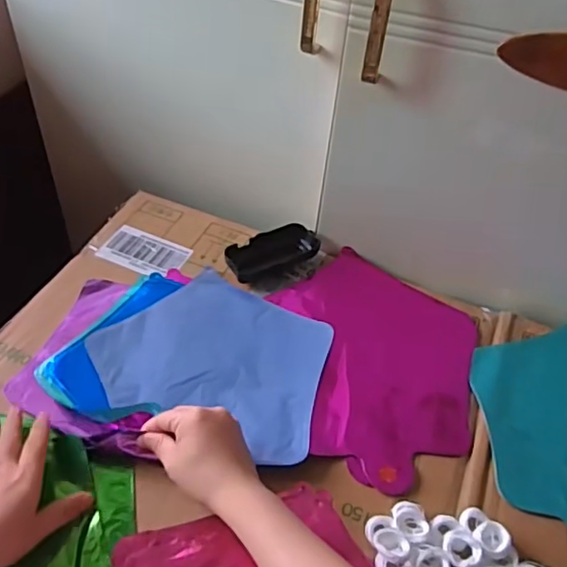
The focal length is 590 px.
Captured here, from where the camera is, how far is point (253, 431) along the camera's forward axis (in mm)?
548

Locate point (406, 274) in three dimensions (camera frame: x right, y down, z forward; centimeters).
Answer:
(14.6, -1.0, 72.1)

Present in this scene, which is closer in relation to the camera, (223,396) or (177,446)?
(177,446)

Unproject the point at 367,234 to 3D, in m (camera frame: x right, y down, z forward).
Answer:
(0.101, -0.058, 0.723)

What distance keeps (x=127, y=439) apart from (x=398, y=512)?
0.237 meters

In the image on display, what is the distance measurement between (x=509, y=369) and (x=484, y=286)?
11.3 centimetres

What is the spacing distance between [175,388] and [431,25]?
1.322 feet

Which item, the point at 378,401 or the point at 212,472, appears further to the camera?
the point at 378,401

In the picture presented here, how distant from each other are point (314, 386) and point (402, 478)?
0.116 metres

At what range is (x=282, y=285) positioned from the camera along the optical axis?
0.690 meters

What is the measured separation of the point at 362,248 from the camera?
28.60 inches

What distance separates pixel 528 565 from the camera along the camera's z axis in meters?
0.489

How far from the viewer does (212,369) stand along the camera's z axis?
1.956 ft

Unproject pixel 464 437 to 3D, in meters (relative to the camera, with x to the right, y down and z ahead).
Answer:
(0.170, 0.146, 0.574)

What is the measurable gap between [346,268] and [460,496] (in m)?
0.286

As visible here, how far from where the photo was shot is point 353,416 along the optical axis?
57.3 cm

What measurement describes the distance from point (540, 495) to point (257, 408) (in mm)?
262

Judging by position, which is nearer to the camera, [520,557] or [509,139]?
[520,557]

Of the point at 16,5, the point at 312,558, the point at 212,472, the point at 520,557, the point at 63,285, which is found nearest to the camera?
the point at 312,558

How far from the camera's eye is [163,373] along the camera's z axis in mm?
587

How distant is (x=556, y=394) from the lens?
62.1 centimetres

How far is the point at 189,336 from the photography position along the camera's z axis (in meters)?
0.619

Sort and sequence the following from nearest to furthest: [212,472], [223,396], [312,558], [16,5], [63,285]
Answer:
1. [312,558]
2. [212,472]
3. [223,396]
4. [63,285]
5. [16,5]
